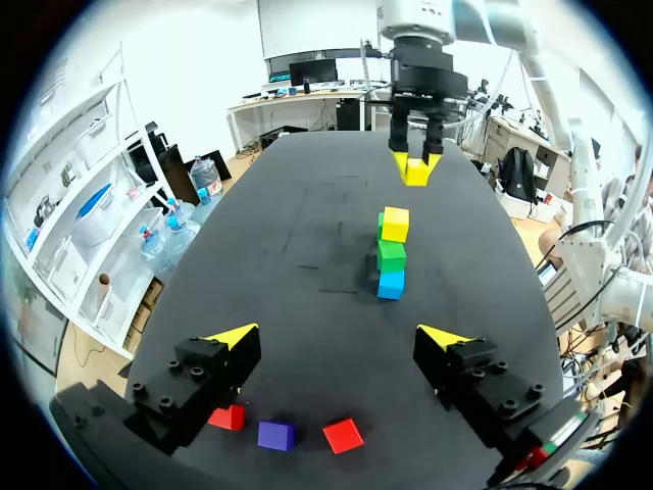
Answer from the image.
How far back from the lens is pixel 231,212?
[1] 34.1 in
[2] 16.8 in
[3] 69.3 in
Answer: 2
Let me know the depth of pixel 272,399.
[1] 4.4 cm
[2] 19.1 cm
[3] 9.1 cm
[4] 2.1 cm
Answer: 2
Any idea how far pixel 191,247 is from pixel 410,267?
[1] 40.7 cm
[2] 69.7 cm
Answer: 1
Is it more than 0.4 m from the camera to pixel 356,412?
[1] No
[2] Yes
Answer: 1
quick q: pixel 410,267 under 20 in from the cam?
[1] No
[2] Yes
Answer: 2
